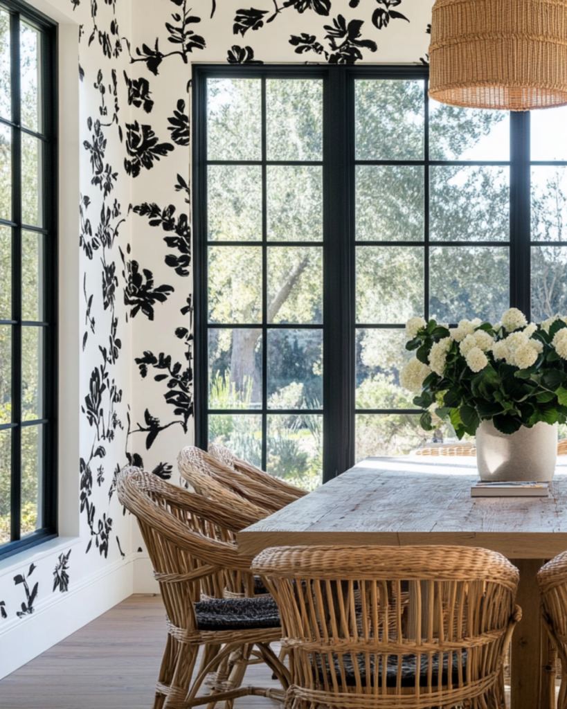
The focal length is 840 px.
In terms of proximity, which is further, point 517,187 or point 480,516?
point 517,187

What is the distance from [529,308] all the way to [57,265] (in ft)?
8.63

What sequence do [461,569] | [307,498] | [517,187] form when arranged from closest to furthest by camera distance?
[461,569] → [307,498] → [517,187]

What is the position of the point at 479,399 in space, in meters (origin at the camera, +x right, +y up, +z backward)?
(0.61, -0.14, -2.61)

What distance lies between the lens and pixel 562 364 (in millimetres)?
2553

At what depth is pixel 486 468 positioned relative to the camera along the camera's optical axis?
2727 millimetres

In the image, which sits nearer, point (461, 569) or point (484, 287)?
point (461, 569)

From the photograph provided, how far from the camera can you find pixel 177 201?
4.81 m

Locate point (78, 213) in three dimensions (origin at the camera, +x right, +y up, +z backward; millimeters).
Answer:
(-1006, 691, -4133)

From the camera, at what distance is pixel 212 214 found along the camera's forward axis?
4.92 metres

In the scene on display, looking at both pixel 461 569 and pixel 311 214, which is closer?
pixel 461 569

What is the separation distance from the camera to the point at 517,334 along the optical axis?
2531 millimetres

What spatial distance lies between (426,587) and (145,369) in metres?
3.38

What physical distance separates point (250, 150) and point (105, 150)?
87 centimetres

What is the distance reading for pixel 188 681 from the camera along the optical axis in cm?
240

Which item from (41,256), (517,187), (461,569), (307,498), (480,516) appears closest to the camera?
(461,569)

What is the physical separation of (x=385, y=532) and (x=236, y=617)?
0.74 meters

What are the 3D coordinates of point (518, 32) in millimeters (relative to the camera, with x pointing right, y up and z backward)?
(797, 1094, -2859)

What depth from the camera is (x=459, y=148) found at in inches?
192

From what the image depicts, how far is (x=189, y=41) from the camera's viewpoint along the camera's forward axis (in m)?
4.83

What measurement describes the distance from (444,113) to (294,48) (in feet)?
3.09

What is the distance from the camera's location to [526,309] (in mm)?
4840

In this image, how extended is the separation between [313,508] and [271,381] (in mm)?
2593
